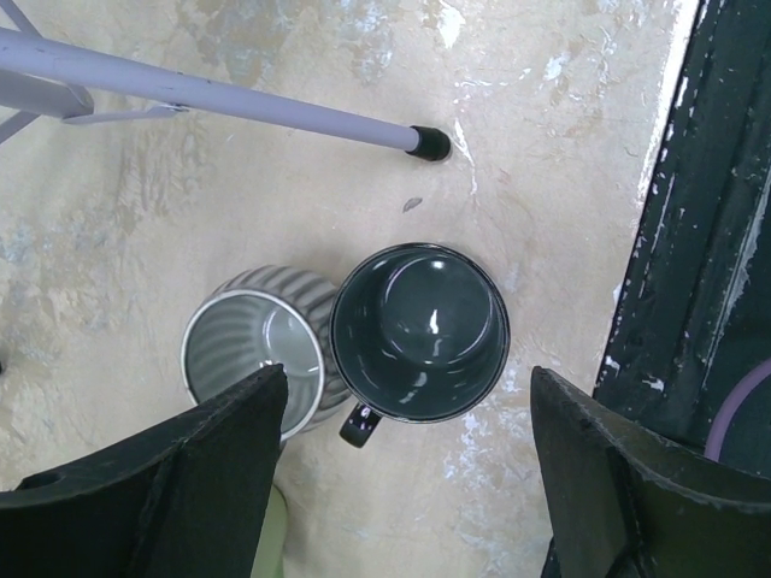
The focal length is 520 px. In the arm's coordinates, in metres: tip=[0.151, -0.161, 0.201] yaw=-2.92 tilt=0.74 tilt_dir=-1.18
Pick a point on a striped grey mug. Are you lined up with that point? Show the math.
Striped grey mug: pixel (259, 324)
Going straight down, the gripper lands at: (466, 300)
Offset right in the image ≈ -0.139 m
Offset up in the image ≈ -0.019 m
Image right, in the arm's axes = (cos(yaw), sin(yaw)) = (cos(-2.92), sin(-2.92)) = (-0.976, -0.220)
Image up, in the arm's axes = (-sin(yaw), cos(yaw)) = (0.220, -0.976)
Move = offset right × image right + offset up × image up = -0.139 × (-0.976, -0.220) + (-0.019) × (0.220, -0.976) = (0.131, 0.049) m
New position = tip + move = (0.151, -0.161) + (0.131, 0.049) = (0.282, -0.112) m
Length of the move = √(0.131² + 0.049²) = 0.140 m
Lined up (within 0.02 m)? 0.140 ≥ 0.02, so no
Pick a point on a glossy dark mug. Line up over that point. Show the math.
Glossy dark mug: pixel (418, 334)
Going straight down, the gripper lands at: (466, 300)
Offset right in the image ≈ -0.031 m
Offset up in the image ≈ -0.023 m
Image right, in the arm's axes = (cos(yaw), sin(yaw)) = (cos(-2.92), sin(-2.92)) = (-0.976, -0.220)
Image up, in the arm's axes = (-sin(yaw), cos(yaw)) = (0.220, -0.976)
Move = offset right × image right + offset up × image up = -0.031 × (-0.976, -0.220) + (-0.023) × (0.220, -0.976) = (0.025, 0.029) m
New position = tip + move = (0.151, -0.161) + (0.025, 0.029) = (0.176, -0.132) m
Length of the move = √(0.025² + 0.029²) = 0.038 m
Lined up already (within 0.02 m)? 0.038 ≥ 0.02, so no
